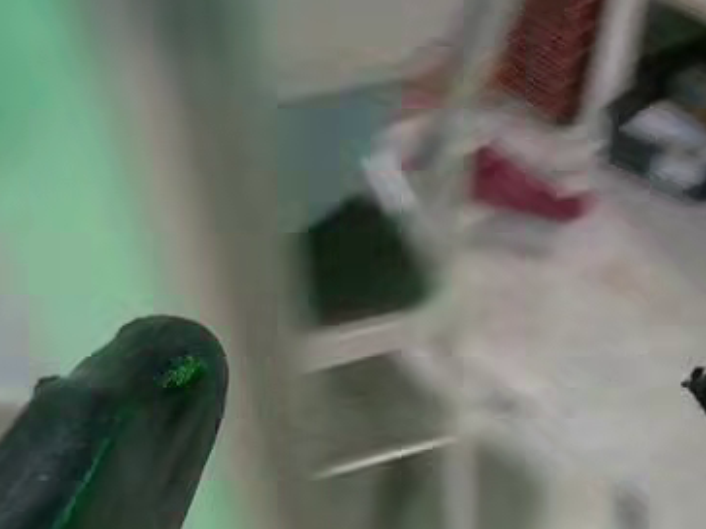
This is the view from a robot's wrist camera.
Compute the depth of the spot at pixel (x=82, y=466) in camera coordinates. Measure in millimetres. A rough figure will do. Digits only.

67

How far is the spot at pixel (x=542, y=405) from where the picture was taken in millimetres? A rough figure will do. Digits only.

1015

How much distance separates the camera from the spot at pixel (x=520, y=526) in millimetres? A rough figure will do. Digits only.

898

Which one is farther, camera-wise: the spot at pixel (x=547, y=436) or the spot at pixel (x=132, y=450)?

spot at pixel (x=547, y=436)

Camera distance of the spot at pixel (x=32, y=481) in millimetres? A rough figure will do. Digits only.

64

Find the depth of the spot at pixel (x=84, y=454). Measure in millimetres. A rough figure will do. Digits only.

68

how far away is the spot at pixel (x=84, y=454) from the spot at pixel (x=547, y=436)
Measure in millimetres. A rough figure will do. Digits only.

978

